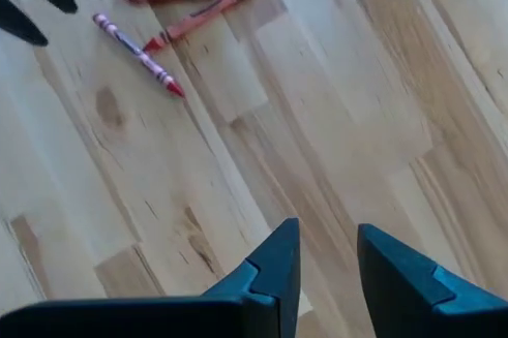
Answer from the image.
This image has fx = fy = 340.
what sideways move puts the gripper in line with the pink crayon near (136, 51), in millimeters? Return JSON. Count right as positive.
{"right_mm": -135}
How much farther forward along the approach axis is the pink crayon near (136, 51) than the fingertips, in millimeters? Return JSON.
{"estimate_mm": 166}
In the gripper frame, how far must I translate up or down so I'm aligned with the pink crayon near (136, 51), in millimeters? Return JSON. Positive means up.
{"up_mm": 57}
